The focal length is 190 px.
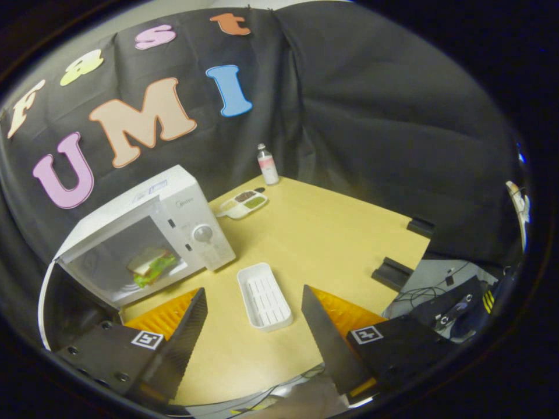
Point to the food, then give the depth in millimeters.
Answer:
(151, 266), 347 millimeters

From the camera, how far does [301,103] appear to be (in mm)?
837

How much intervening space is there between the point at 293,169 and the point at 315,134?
0.822 ft

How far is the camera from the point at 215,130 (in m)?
0.66

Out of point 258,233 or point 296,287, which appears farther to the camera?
point 258,233

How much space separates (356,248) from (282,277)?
7.21 inches

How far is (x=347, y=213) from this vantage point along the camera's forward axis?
510 mm

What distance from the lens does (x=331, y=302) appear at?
11.1 centimetres

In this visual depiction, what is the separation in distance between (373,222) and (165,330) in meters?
0.50

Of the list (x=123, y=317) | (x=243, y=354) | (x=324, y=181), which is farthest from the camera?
(x=324, y=181)

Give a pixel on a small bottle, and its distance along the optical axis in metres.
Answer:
(267, 164), 0.688 metres

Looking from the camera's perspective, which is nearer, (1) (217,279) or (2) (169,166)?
(1) (217,279)

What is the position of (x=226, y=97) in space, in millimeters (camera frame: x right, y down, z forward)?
(-193, -528, 620)

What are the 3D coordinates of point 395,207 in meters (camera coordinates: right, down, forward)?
(0.622, -0.018, 0.858)

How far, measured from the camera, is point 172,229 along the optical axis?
340 mm

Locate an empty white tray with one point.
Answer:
(264, 295)

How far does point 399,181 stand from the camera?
0.78 meters

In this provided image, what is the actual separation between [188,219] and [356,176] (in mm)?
862

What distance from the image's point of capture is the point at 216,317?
0.30 meters

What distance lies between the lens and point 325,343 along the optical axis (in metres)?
0.08

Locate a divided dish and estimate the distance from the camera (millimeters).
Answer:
[243, 203], 648 millimeters
